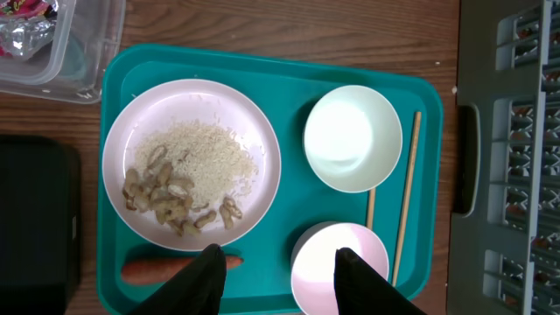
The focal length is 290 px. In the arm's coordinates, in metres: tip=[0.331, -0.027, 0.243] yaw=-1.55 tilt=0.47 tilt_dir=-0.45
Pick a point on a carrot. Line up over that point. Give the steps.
Carrot: at (144, 271)
Going straight down, the gripper lands at: (232, 179)
Gap right in the image ≈ -0.092 m
Gap up in the image ≈ -0.094 m
Image right, in the arm's axes = (cos(yaw), sin(yaw)) = (cos(-1.55), sin(-1.55)) = (0.021, -1.000)
Image up, in the arm's axes = (-sin(yaw), cos(yaw)) = (1.000, 0.021)
Move = gap right × image right + gap up × image up = -0.092 × (0.021, -1.000) + (-0.094) × (1.000, 0.021) = (-0.096, 0.090) m
Goal = tip + move = (0.331, -0.027) + (-0.096, 0.090) = (0.235, 0.063) m
Distance to move = √((-0.096)² + 0.090²) = 0.132 m
Lined up already (within 0.02 m)? 0.132 ≥ 0.02, so no
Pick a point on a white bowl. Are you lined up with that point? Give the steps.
White bowl: at (353, 132)
Going straight down, the gripper lands at: (232, 179)
Gap right in the image ≈ 0.151 m
Gap up in the image ≈ 0.058 m
Image right, in the arm's axes = (cos(yaw), sin(yaw)) = (cos(-1.55), sin(-1.55)) = (0.021, -1.000)
Image up, in the arm's axes = (-sin(yaw), cos(yaw)) = (1.000, 0.021)
Move = gap right × image right + gap up × image up = 0.151 × (0.021, -1.000) + 0.058 × (1.000, 0.021) = (0.061, -0.150) m
Goal = tip + move = (0.331, -0.027) + (0.061, -0.150) = (0.392, -0.177) m
Distance to move = √(0.061² + (-0.150)²) = 0.162 m
Lined up (within 0.02 m)? 0.162 ≥ 0.02, so no
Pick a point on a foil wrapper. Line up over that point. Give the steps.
Foil wrapper: at (28, 16)
Going straight down, the gripper lands at: (232, 179)
Gap right in the image ≈ -0.194 m
Gap up in the image ≈ 0.160 m
Image right, in the arm's axes = (cos(yaw), sin(yaw)) = (cos(-1.55), sin(-1.55)) = (0.021, -1.000)
Image up, in the arm's axes = (-sin(yaw), cos(yaw)) = (1.000, 0.021)
Move = gap right × image right + gap up × image up = -0.194 × (0.021, -1.000) + 0.160 × (1.000, 0.021) = (0.156, 0.197) m
Goal = tip + move = (0.331, -0.027) + (0.156, 0.197) = (0.487, 0.170) m
Distance to move = √(0.156² + 0.197²) = 0.251 m
Lined up already (within 0.02 m)? 0.251 ≥ 0.02, so no
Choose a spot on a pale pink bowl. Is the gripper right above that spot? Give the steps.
Pale pink bowl: at (335, 234)
Going straight down, the gripper lands at: (232, 179)
Gap right in the image ≈ 0.129 m
Gap up in the image ≈ -0.072 m
Image right, in the arm's axes = (cos(yaw), sin(yaw)) = (cos(-1.55), sin(-1.55)) = (0.021, -1.000)
Image up, in the arm's axes = (-sin(yaw), cos(yaw)) = (1.000, 0.021)
Move = gap right × image right + gap up × image up = 0.129 × (0.021, -1.000) + (-0.072) × (1.000, 0.021) = (-0.069, -0.131) m
Goal = tip + move = (0.331, -0.027) + (-0.069, -0.131) = (0.262, -0.158) m
Distance to move = √((-0.069)² + (-0.131)²) = 0.148 m
Lined up (within 0.02 m)? 0.148 ≥ 0.02, so no
